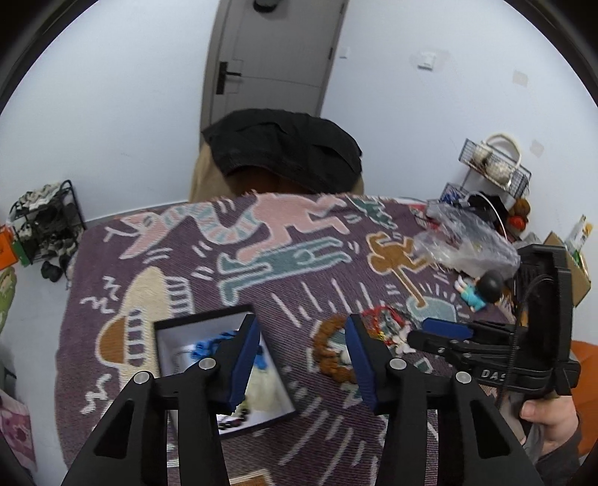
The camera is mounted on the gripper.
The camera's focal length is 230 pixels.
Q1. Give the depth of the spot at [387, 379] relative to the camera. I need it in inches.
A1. 2.9 inches

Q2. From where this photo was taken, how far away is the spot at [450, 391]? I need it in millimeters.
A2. 62 millimeters

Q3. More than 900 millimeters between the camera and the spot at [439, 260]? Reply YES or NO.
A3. NO

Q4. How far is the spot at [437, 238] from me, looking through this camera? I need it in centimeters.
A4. 45.1 centimeters

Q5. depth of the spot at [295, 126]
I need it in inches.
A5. 23.4 inches

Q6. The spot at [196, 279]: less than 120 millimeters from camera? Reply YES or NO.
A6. NO

